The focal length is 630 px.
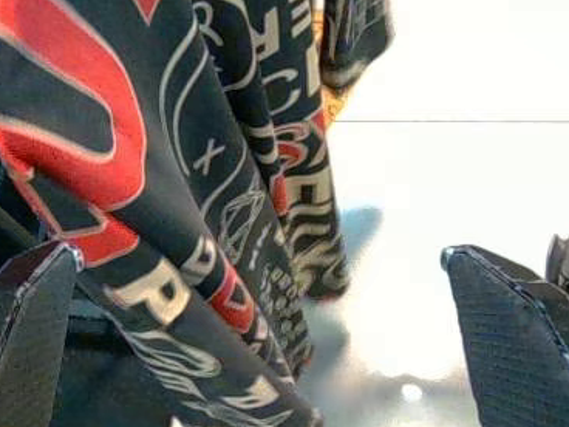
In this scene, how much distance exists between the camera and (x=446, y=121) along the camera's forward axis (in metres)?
1.047

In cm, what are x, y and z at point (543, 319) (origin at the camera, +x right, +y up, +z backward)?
(3.4, -1.4, -8.8)

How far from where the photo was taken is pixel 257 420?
407 millimetres

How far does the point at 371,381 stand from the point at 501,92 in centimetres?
51.3

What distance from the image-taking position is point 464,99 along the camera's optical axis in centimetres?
105.8

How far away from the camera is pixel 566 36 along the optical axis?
1.081 metres

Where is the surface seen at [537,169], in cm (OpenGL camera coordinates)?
(37.9, 6.9, -99.2)

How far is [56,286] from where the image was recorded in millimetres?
96

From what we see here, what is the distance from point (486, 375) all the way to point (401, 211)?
0.905 meters

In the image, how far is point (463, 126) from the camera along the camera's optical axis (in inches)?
40.94

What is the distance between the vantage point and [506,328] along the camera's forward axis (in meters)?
0.096

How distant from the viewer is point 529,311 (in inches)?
3.55

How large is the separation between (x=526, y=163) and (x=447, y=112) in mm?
146

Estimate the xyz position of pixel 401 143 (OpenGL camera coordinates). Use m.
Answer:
(0.186, 0.116, -1.043)

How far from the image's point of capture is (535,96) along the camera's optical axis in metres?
1.042

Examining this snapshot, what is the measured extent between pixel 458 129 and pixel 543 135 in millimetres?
125
